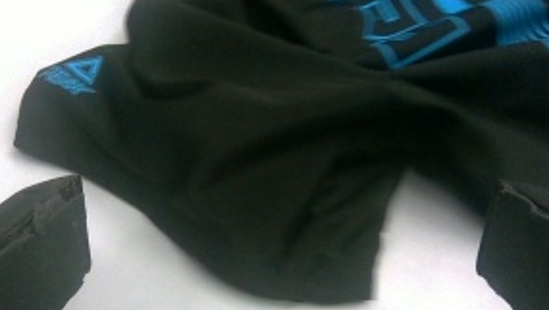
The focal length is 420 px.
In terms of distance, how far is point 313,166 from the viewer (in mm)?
204

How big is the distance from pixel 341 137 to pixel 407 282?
0.074 metres

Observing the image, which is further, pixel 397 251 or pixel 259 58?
pixel 259 58

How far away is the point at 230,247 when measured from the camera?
17.5cm

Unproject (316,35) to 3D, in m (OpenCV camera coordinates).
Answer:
(0.025, -0.072, 0.258)

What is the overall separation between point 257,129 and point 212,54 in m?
0.063

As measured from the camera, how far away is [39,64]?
0.243 meters

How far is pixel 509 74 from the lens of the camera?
0.684ft

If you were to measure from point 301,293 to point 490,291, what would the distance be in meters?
0.088

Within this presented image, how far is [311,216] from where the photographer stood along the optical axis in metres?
0.194

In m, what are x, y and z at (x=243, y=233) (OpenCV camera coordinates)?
(-0.014, 0.034, 0.179)

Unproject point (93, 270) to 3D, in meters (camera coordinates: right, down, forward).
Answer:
(-0.073, 0.046, 0.161)

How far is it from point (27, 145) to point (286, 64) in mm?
138

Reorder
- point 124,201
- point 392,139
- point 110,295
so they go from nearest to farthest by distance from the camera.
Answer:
point 110,295 < point 124,201 < point 392,139

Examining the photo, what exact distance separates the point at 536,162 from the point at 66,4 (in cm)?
30.6

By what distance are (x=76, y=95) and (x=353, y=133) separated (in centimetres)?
14.2

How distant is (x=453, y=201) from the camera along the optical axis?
22.2cm

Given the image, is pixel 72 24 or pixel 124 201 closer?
pixel 124 201

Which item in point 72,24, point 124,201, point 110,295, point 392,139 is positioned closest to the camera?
point 110,295

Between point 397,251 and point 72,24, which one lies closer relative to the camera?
point 397,251

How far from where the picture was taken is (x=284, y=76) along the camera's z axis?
0.230m

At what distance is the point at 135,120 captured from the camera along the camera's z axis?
208 mm

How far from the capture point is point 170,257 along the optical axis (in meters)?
0.171
